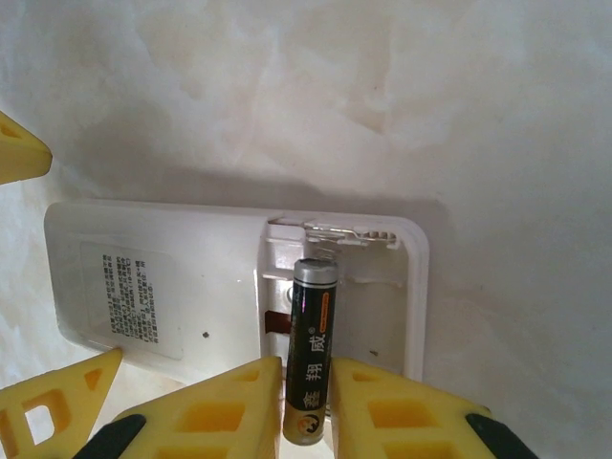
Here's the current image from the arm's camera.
- Say the depth of the battery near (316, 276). (in cm)
- 8.1 centimetres, roughly.
- pointing at the battery: required horizontal and vertical move
(in cm)
- Slide 0.1 centimetres right and 2.9 centimetres up.
